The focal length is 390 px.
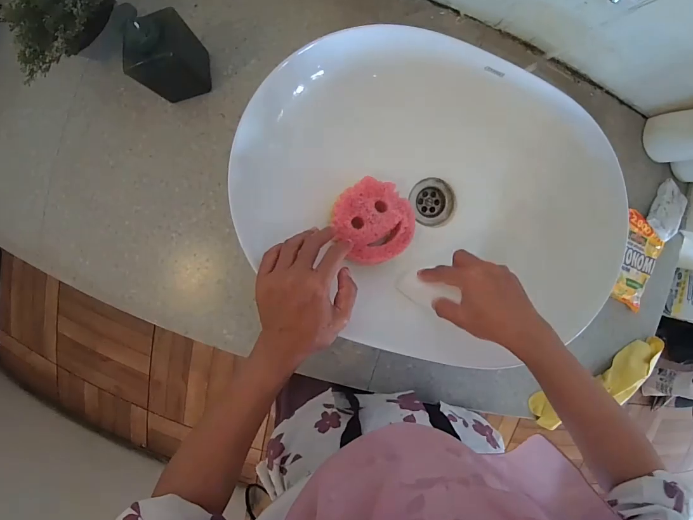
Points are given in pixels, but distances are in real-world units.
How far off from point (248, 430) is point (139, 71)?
404 mm

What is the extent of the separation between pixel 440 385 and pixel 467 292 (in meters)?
0.25

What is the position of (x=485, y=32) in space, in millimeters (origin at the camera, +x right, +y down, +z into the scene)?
(201, -348, 496)

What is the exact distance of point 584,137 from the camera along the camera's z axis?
0.40 m

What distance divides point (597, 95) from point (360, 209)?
0.46m

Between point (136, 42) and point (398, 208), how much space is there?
369 mm

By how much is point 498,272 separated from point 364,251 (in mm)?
156

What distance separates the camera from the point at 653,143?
50.4 cm

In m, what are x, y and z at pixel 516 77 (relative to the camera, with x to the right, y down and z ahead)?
(0.193, -0.216, 0.392)

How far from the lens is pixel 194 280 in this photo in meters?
0.53

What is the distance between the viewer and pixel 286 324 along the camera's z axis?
0.38 m

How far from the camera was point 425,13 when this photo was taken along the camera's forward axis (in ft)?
1.63

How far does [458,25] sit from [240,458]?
627 millimetres

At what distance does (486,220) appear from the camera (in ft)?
1.62

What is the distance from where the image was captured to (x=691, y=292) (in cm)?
80.9

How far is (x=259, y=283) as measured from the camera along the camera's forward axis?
15.24 inches

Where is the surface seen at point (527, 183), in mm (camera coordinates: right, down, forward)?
(228, -96, 451)

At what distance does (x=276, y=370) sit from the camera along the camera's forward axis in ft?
1.23
